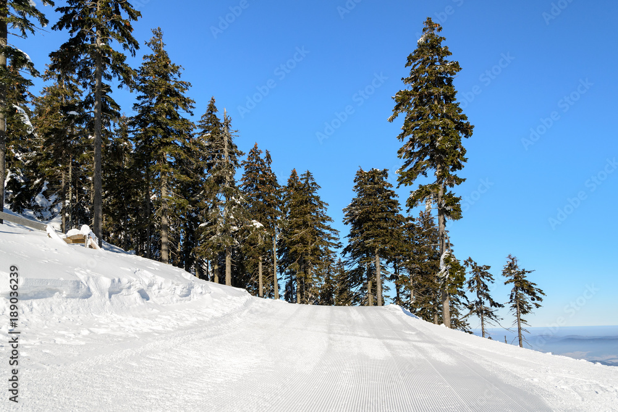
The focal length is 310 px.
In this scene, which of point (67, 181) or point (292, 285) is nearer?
point (67, 181)

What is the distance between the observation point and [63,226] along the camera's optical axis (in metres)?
25.3

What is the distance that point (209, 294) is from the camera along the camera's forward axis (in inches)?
523

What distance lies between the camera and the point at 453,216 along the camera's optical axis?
15711 mm

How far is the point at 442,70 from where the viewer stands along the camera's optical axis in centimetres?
1691

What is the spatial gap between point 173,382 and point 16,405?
1.81 metres

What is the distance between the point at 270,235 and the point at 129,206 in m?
12.5

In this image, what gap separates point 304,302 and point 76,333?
91.3 feet

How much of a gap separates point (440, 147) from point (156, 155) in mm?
18143

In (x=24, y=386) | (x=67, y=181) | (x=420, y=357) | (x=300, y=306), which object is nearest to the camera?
(x=24, y=386)

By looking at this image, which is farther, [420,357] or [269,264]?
[269,264]

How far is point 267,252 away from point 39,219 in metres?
20.2

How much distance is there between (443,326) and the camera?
1253cm

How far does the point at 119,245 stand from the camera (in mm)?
31250

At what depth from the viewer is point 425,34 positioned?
17.7 m

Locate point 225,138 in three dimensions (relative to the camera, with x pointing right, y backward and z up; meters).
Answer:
(-6.91, -26.14, 5.60)

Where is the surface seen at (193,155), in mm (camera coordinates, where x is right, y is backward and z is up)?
(-9039, -24672, 3974)

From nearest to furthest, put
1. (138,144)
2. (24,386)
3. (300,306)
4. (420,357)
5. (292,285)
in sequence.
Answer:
(24,386)
(420,357)
(300,306)
(138,144)
(292,285)

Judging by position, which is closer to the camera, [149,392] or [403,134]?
[149,392]

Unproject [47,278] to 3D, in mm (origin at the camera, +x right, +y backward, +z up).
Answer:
(-5875, -7078, -1641)

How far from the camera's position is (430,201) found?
16.2 meters

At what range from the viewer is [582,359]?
7828mm

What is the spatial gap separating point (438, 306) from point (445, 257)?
51.2ft
